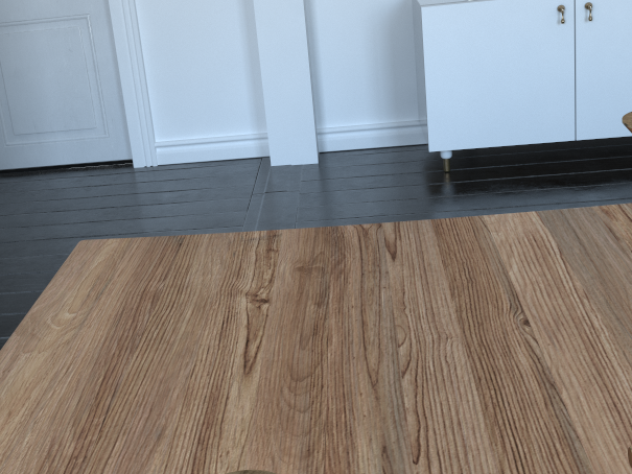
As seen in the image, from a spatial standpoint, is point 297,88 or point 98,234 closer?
point 98,234

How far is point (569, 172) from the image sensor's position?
3888mm

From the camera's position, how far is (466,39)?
3.75 m

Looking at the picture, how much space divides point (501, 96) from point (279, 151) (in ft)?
3.51

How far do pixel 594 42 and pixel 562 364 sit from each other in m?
2.97

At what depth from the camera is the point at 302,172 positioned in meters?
4.22

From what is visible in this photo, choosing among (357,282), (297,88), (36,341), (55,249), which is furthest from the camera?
(297,88)

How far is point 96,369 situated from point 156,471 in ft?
0.79

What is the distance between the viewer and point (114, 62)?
4.43 metres

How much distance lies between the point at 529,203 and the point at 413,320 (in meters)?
2.52

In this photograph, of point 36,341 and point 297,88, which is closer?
point 36,341

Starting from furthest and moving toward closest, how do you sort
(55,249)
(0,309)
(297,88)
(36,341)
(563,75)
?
(297,88)
(563,75)
(55,249)
(0,309)
(36,341)

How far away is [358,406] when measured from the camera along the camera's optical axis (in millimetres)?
1004

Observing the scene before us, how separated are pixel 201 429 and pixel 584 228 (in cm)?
71

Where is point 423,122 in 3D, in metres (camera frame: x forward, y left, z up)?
(4.11, -0.48, 0.51)

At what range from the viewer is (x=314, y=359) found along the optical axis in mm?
1106

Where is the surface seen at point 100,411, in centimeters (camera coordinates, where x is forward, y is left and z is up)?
(103, 24, -19)

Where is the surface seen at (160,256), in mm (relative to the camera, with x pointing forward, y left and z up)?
(1449, 247, -31)

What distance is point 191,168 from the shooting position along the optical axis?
444 centimetres

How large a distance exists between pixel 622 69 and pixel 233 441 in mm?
3240

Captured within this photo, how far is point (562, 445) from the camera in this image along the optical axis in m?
0.91

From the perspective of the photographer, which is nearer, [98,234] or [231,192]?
[98,234]

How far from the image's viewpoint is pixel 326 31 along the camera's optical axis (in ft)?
14.1
